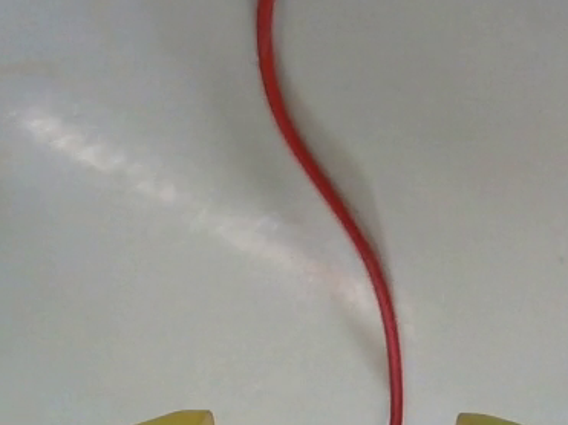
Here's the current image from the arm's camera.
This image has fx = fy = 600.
- Going by depth from the camera, is the spot at [267, 355] the nearer one relative to the spot at [25, 23]? Return a boolean.
= false
- Distance of the spot at [225, 413] from the lens? Use meters. Leave out the unit.
= 0.16
- Estimate the camera's range to the spot at [533, 228]. Use meters. Leave out the unit.
= 0.13
- How far from the camera would you say the spot at [182, 268] is? Use meters. Leave out the unit.
= 0.14
- So how far away from us is the spot at [438, 234] in this picture? Use meters. Leave out the unit.
= 0.13
- Give me the depth of the spot at [550, 167]. Use meters. Leave out the unit.
= 0.12
- How far is the spot at [25, 23] to the spot at [550, 167]? Use meters. Leave out the unit.
= 0.11
